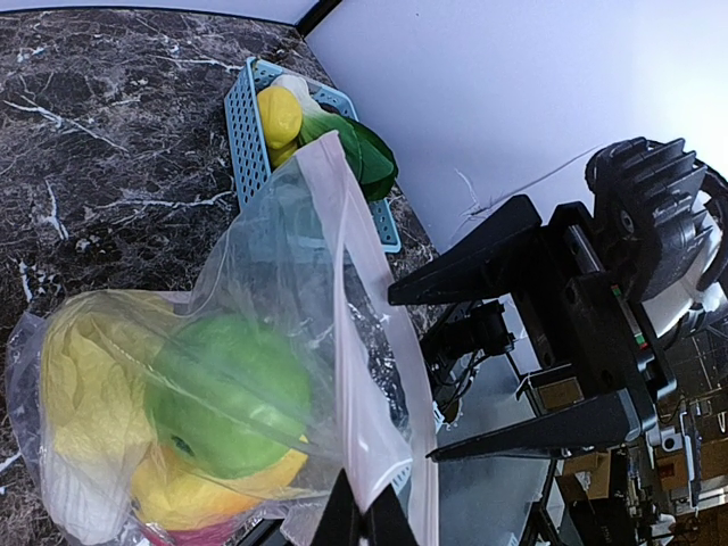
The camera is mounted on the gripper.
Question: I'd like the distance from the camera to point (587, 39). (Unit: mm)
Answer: 542 millimetres

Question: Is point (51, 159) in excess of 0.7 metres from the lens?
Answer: No

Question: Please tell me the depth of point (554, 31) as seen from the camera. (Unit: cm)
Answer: 56.9 centimetres

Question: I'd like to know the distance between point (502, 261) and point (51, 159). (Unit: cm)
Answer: 42.7 centimetres

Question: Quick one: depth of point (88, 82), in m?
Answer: 0.366 metres

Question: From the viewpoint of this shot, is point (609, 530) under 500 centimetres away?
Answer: Yes

